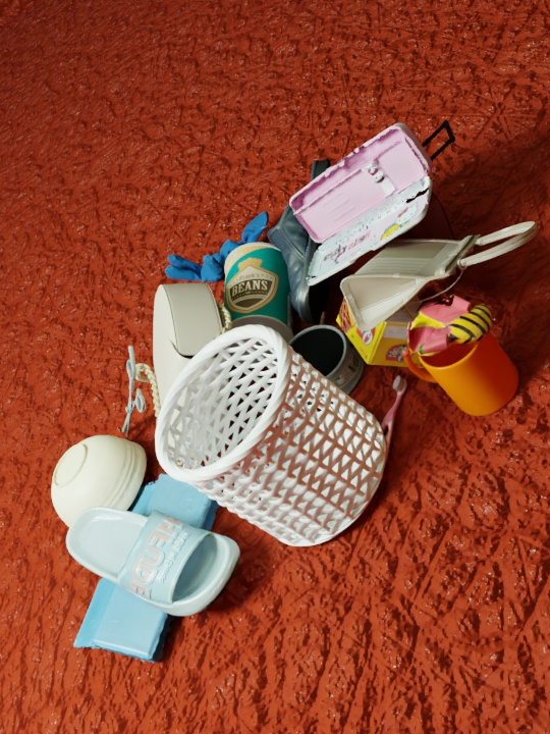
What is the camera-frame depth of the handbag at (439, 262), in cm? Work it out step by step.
Edge pixels: (352, 320), (532, 221)
Actual size parallel to the image plane: about 22.7 cm
Apparent size = sqrt((532 - 352)^2 + (320 - 221)^2) = 205 px
Focal length: about 930 px
Depth = focal length * actual size / apparent size = 930 * 22.7 / 205 = 103.0 cm
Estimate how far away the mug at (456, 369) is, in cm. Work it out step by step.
Edge pixels: (411, 371), (502, 348)
Actual size parallel to the image plane: about 10.3 cm
Apparent size = sqrt((502 - 411)^2 + (371 - 348)^2) = 94 px
Depth = focal length * actual size / apparent size = 930 * 10.3 / 94 = 101.9 cm
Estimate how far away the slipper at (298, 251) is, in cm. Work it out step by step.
Edge pixels: (313, 160), (313, 322)
Actual size parallel to the image plane: about 22.3 cm
Apparent size = 322 - 160 = 162 px
Depth = focal length * actual size / apparent size = 930 * 22.3 / 162 = 128.0 cm
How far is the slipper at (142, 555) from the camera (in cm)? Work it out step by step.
Edge pixels: (69, 529), (226, 585)
Actual size parallel to the image plane: about 19.6 cm
Apparent size = sqrt((226 - 69)^2 + (585 - 529)^2) = 167 px
Depth = focal length * actual size / apparent size = 930 * 19.6 / 167 = 109.1 cm
